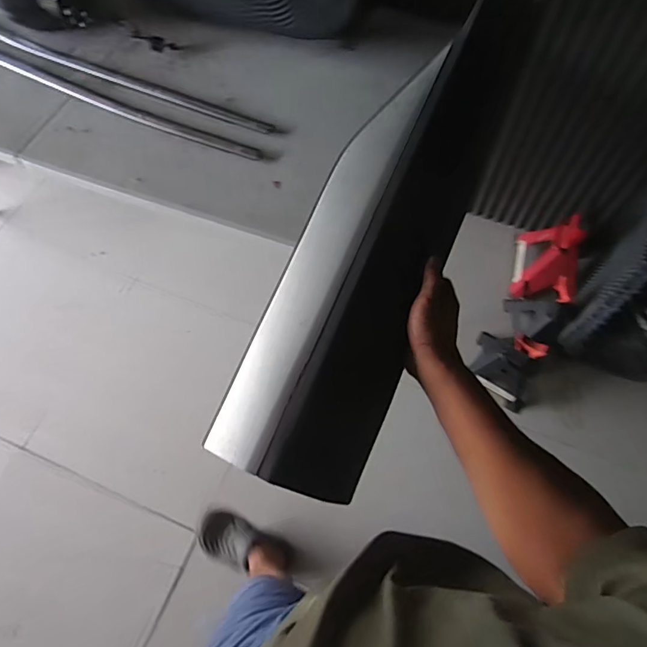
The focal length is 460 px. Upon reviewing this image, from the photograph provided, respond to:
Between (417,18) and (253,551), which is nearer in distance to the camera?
(417,18)

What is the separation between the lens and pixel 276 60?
3.437 ft

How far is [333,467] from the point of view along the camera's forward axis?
19.91 inches

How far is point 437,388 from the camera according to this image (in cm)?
47.8

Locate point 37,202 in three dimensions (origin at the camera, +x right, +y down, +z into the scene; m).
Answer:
(-1.155, -0.504, 1.889)

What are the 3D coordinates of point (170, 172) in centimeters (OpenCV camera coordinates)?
(-31.2, -31.5, 93.2)

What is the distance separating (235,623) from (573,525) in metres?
0.548

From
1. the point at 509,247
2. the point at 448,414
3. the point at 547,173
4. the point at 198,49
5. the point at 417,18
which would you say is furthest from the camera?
the point at 509,247

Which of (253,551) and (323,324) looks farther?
(253,551)

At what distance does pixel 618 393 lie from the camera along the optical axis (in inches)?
52.25

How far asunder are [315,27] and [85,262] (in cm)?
130.7

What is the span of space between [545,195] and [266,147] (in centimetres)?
101.5

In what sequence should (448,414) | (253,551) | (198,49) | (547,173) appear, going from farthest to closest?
(547,173) → (253,551) → (198,49) → (448,414)

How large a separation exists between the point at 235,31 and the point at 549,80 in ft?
2.762

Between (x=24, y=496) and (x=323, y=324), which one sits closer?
(x=323, y=324)

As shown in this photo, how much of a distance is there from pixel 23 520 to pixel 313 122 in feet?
5.247

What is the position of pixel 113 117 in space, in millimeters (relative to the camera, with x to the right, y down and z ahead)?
(-460, -459, 994)

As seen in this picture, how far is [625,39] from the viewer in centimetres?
96.4

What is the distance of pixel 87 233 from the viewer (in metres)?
1.740

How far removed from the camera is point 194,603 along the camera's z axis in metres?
1.327

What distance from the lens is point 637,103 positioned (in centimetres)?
107.0

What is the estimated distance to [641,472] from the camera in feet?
4.390

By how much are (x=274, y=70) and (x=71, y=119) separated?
0.467 metres
